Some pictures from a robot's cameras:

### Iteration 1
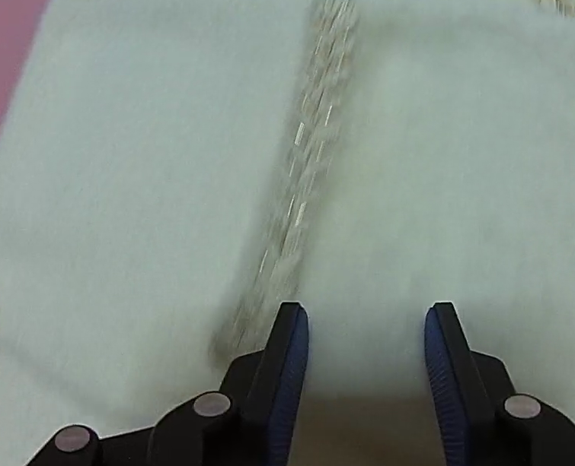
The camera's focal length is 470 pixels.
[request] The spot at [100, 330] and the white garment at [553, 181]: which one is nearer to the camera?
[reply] white garment at [553, 181]
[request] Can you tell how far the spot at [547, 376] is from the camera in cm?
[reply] 10.9
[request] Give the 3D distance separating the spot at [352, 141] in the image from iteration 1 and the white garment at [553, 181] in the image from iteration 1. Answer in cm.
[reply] 6.3
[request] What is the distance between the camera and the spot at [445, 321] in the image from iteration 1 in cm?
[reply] 10.6

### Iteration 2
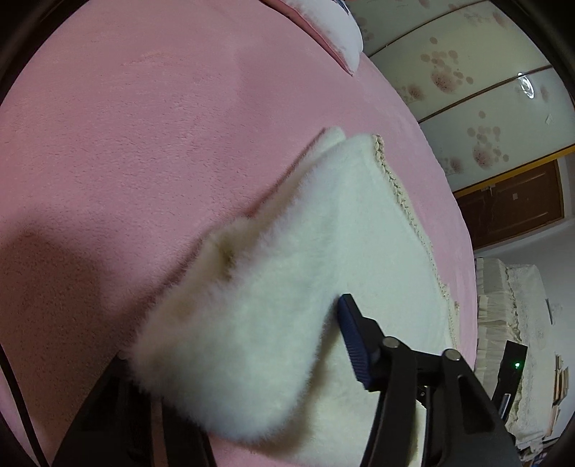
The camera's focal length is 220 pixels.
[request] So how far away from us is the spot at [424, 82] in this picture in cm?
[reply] 117.8
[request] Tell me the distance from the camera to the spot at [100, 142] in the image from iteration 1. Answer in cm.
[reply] 17.8
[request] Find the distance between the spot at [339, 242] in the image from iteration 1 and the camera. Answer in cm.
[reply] 13.6
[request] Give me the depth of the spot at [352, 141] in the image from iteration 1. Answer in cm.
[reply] 14.3
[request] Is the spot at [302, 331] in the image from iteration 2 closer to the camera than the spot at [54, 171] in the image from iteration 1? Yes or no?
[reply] Yes.
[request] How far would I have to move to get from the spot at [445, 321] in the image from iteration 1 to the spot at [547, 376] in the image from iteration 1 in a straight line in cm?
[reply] 3.7
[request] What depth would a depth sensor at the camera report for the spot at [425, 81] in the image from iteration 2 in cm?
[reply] 117.0
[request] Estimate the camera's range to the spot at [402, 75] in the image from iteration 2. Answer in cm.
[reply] 126.0
